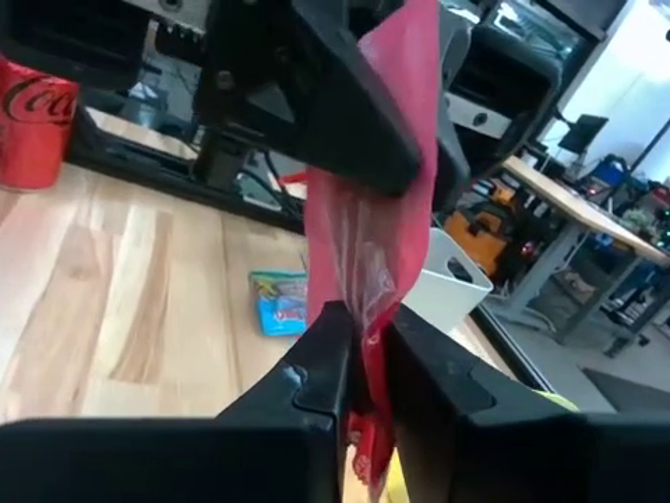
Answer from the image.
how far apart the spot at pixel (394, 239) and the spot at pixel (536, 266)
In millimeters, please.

about 3063 millimeters

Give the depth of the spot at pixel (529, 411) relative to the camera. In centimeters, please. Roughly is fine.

about 6 centimeters

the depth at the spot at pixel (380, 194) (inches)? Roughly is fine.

about 4 inches

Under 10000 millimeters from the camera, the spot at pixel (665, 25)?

yes

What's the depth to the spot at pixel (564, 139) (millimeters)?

about 4076 millimeters

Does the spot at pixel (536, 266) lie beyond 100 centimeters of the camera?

yes

